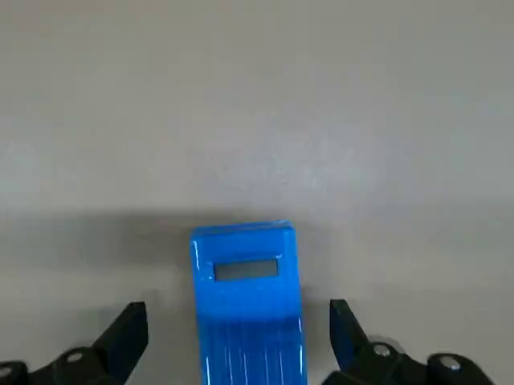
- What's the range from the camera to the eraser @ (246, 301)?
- About 147 millimeters.
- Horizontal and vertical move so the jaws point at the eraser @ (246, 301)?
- Right 3 millimeters, up 4 millimeters.
